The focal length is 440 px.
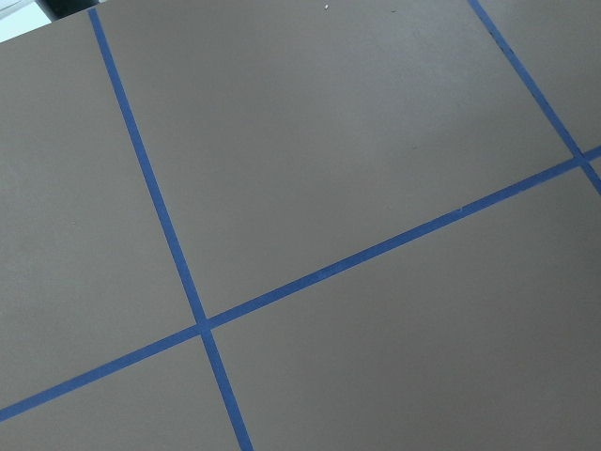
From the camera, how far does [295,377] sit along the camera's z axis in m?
0.383

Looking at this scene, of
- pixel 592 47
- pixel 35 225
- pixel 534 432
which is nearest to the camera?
pixel 534 432

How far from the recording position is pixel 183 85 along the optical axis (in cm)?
47.3

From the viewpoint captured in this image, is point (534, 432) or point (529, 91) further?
point (529, 91)

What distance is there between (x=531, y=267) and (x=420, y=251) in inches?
4.03

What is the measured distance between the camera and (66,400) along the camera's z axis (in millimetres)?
386

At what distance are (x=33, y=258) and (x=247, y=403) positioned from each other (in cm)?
25.0

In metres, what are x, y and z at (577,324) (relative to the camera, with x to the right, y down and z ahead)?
(0.245, 0.086, 0.386)

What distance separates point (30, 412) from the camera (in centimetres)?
38.4

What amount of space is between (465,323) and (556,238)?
12.1 cm

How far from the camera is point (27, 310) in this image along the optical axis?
41.0cm

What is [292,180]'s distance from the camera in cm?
43.5

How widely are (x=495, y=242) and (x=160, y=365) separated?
1.074 ft

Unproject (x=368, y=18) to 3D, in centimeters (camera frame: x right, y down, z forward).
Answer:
(7.6, -23.4, 48.8)

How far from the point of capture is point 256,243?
16.48 inches

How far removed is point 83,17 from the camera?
50.3cm

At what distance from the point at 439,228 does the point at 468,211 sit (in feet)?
0.107

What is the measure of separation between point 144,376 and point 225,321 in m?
0.086

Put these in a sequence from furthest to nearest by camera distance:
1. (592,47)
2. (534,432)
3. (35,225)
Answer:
(592,47) > (35,225) > (534,432)

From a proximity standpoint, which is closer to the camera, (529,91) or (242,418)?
(242,418)

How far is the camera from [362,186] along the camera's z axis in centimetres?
43.0

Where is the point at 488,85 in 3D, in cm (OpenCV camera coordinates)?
(19.7, -14.9, 45.7)

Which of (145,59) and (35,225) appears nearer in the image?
(35,225)
